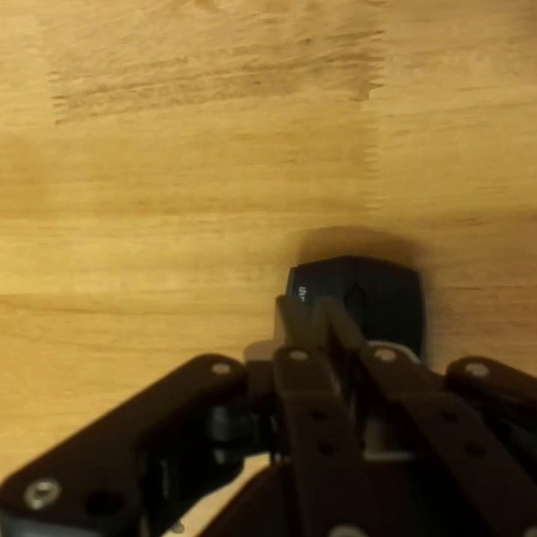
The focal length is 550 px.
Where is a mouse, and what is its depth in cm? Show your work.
Location: (377, 286)
Edge pixels: (293, 267), (424, 317)
Apparent span = √((424 - 293)² + (317 - 267)²) = 140 px
Physical span ≈ 5.4 cm
Depth = focal length · physical span / apparent span = 550 · 5.4 / 140 = 21.2 cm
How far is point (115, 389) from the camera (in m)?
0.28
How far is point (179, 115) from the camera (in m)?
0.23
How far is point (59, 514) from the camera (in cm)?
8.1
